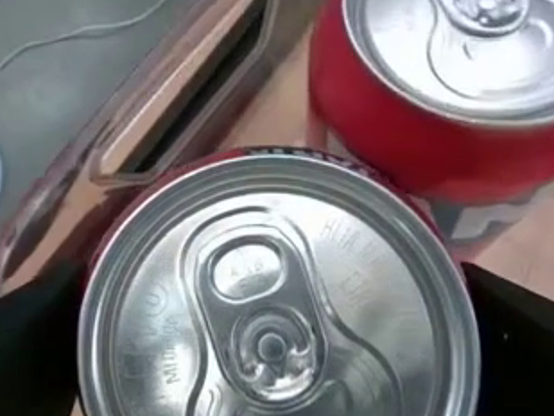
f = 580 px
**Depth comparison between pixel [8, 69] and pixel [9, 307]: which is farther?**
pixel [8, 69]

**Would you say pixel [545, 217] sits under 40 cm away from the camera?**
yes

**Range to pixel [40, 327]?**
approx. 7.8 cm

